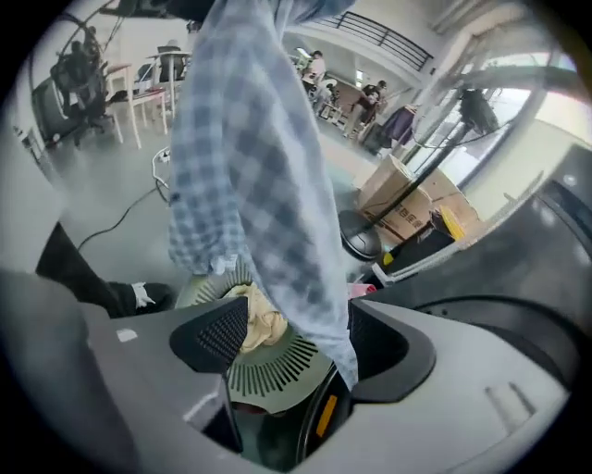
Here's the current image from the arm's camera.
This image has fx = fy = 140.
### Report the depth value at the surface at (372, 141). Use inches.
118.3

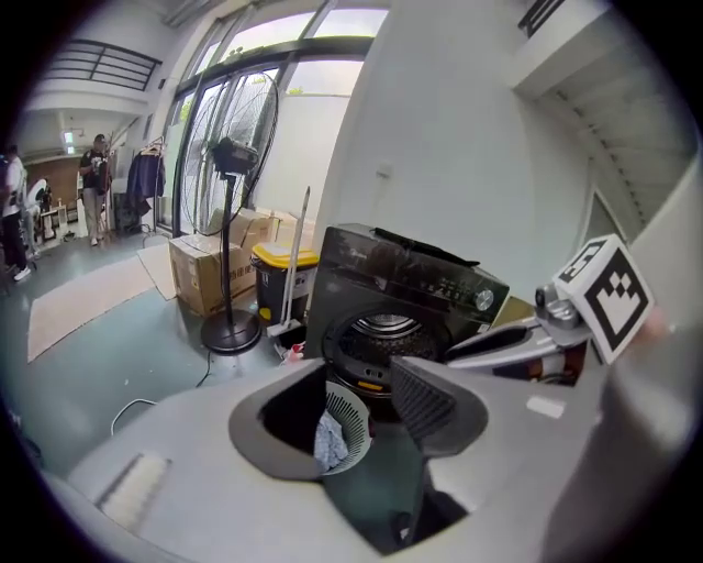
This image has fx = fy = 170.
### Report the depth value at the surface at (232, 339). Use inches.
33.6

